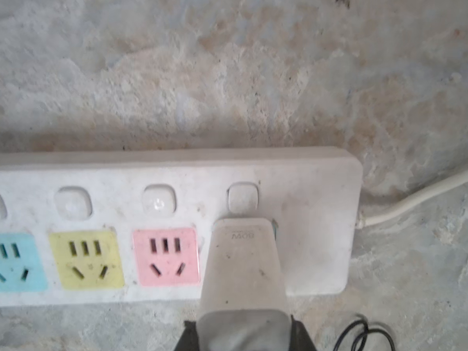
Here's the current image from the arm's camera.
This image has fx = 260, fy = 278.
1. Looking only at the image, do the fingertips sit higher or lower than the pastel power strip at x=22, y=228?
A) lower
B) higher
A
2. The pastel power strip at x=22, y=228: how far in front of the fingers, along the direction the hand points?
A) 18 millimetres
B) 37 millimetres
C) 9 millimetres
B
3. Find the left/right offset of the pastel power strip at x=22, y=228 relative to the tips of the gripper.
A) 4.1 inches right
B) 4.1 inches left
B
